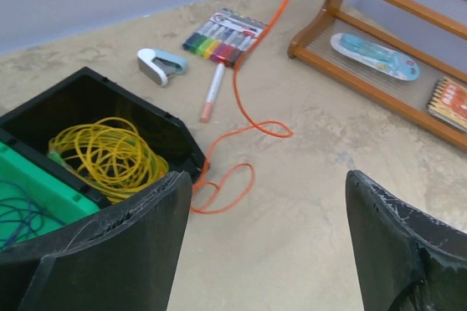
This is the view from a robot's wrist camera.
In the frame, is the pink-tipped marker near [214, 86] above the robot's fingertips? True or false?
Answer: true
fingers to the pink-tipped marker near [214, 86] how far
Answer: 40.7 centimeters
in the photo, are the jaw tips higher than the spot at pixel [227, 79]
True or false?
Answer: false
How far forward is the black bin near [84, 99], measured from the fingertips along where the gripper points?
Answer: 22.2 centimeters
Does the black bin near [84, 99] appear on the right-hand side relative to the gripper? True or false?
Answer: false
